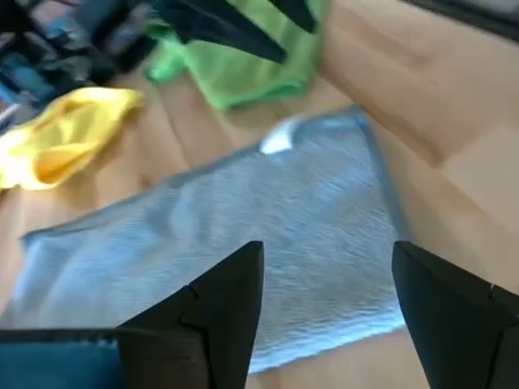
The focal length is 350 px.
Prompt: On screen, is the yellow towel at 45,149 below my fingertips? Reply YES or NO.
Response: NO

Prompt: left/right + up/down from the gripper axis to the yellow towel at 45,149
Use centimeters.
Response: 30 centimeters left, then 3 centimeters down

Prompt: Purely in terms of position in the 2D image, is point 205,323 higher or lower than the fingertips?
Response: lower

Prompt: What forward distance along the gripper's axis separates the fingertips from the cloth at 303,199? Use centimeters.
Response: 10 centimeters

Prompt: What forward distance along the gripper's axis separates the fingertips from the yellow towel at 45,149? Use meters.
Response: 0.29 meters

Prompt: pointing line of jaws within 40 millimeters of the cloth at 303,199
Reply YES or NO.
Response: YES

